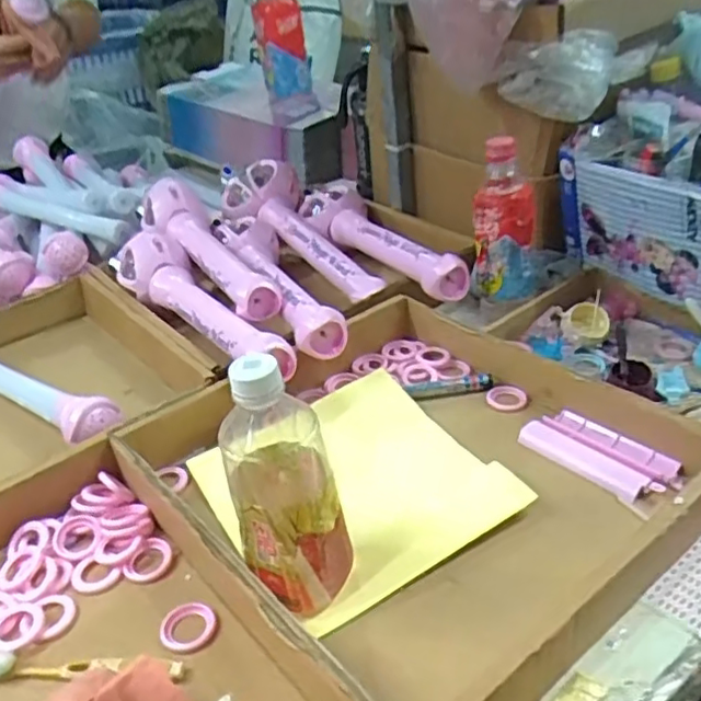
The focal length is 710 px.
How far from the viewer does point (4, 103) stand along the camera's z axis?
1.113 metres

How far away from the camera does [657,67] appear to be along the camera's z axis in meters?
0.821

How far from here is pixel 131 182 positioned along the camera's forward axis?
47.81 inches

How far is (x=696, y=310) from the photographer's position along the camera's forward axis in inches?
28.24

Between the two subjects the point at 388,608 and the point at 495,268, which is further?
the point at 495,268

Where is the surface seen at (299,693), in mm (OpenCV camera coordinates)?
(-31, 212, 436)

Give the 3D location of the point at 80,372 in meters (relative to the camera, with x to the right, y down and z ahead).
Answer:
(-0.303, 0.025, 0.790)

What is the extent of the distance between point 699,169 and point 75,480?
0.612m

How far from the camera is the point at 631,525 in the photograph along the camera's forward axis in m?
0.521

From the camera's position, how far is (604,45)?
30.04 inches

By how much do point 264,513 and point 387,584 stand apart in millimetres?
118

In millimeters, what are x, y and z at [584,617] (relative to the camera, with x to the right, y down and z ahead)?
(140, 160, 424)

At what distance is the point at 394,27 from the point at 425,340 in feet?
1.177

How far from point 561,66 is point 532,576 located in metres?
0.506

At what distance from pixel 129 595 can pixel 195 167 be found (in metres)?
1.045

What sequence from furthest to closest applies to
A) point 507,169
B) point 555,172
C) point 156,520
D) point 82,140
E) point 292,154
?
point 82,140
point 292,154
point 555,172
point 507,169
point 156,520

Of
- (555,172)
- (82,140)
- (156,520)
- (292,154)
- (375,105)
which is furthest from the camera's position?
(82,140)

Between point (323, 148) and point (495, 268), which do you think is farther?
point (323, 148)

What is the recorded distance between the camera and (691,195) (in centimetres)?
65.1

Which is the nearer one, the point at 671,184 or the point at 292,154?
the point at 671,184

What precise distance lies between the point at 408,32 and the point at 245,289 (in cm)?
35.1

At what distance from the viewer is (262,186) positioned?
95.3 centimetres

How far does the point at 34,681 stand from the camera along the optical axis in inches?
18.12
